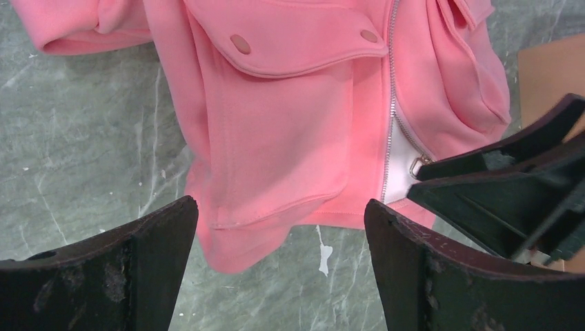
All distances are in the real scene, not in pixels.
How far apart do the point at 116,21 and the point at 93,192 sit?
0.436 ft

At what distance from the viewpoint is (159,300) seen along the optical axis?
0.350 ft

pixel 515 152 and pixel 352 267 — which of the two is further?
pixel 352 267

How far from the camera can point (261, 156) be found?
21.3 cm

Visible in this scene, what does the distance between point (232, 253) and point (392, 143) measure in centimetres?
18.8

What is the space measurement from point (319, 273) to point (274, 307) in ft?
0.192

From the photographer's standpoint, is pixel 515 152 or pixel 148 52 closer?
pixel 515 152

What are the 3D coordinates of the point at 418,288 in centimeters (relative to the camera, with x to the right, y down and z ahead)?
(3.7, 3.5, 8.5)

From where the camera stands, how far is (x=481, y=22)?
0.320 metres

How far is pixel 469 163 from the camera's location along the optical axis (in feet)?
0.780

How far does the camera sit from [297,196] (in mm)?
248

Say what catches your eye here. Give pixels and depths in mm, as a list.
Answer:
- zipper [391, 103]: 285 mm
- jacket [290, 117]: 226 mm

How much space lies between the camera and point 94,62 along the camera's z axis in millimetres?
233

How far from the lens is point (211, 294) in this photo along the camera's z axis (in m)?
0.280

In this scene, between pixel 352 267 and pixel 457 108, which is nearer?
pixel 457 108

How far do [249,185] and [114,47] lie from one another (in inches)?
6.09

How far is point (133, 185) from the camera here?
249mm

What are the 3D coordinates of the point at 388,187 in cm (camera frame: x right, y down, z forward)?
(9.9, 2.1, 30.4)
